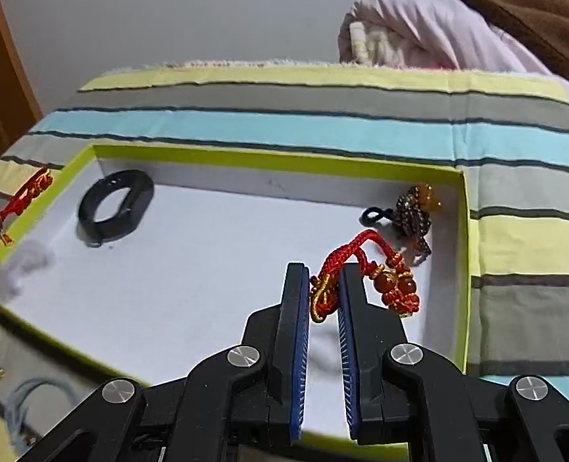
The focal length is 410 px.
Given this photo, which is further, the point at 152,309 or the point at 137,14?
the point at 137,14

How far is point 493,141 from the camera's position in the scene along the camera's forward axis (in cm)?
26.9

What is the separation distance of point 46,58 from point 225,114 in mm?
1199

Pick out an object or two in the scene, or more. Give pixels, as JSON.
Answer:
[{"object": "black band", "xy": [116, 204]}]

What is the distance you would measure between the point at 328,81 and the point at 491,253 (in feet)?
0.813

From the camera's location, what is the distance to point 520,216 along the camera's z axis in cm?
21.6

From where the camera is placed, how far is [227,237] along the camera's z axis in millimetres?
250

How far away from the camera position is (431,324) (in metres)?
0.185

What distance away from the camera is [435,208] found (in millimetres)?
217

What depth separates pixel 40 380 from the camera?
0.193m

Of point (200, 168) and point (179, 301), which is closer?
point (179, 301)

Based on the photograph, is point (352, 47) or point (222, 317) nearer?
point (222, 317)

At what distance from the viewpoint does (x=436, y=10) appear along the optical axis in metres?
0.505

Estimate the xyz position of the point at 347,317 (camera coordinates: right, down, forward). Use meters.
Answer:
(0.015, 0.022, 0.099)

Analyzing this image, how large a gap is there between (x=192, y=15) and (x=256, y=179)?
1130 mm

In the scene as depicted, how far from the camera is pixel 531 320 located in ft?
0.559

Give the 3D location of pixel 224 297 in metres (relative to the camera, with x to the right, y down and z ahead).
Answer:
(-0.033, 0.037, 0.219)

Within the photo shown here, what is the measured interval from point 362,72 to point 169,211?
238mm
